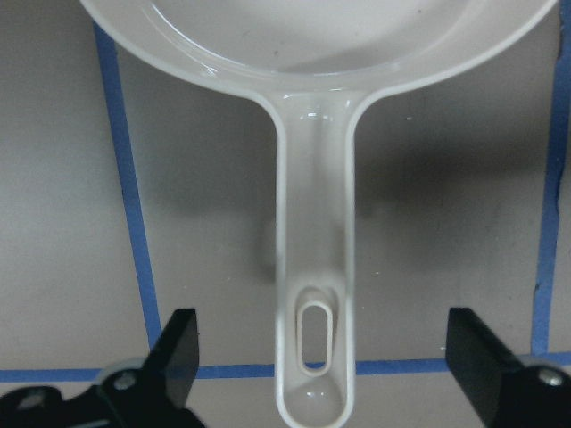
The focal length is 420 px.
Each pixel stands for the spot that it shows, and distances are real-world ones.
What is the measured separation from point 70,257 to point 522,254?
10.46 inches

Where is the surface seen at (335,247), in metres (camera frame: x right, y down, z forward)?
(0.017, 0.014, 0.165)

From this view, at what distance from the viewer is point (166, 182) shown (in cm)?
23.7

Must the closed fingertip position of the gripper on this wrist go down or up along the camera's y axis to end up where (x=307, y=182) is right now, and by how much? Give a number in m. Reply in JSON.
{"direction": "up", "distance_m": 0.051}

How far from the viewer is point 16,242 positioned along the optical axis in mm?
251

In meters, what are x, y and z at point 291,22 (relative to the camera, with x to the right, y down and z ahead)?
(-0.001, -0.097, 0.211)

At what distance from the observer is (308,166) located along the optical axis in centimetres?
16.5

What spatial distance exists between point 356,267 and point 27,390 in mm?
181

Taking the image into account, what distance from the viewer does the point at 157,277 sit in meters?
0.253

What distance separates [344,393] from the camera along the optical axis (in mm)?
158

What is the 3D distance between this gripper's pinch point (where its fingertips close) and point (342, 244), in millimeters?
28

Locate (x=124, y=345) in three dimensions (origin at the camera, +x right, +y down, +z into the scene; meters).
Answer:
(-0.107, 0.085, 0.266)

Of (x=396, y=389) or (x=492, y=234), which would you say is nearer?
(x=492, y=234)

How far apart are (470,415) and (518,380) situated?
199 millimetres

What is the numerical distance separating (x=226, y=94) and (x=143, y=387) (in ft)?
0.543

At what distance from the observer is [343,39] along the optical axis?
0.212 m

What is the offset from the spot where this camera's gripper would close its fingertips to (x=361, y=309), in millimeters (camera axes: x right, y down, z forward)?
(30, 20, 93)

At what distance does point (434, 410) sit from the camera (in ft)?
0.877

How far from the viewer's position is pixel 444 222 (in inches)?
9.26

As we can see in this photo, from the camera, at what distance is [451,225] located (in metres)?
0.236

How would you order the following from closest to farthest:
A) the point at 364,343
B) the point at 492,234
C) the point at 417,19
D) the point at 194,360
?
the point at 194,360, the point at 417,19, the point at 492,234, the point at 364,343

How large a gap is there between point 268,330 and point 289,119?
0.474 feet

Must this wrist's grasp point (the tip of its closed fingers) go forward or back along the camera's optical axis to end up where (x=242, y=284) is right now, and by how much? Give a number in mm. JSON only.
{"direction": "forward", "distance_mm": 92}

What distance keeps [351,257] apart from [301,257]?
0.064 ft

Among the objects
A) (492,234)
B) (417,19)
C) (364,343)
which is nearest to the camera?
(417,19)

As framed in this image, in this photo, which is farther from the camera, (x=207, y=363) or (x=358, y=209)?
(x=207, y=363)

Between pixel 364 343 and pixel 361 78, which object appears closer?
pixel 361 78
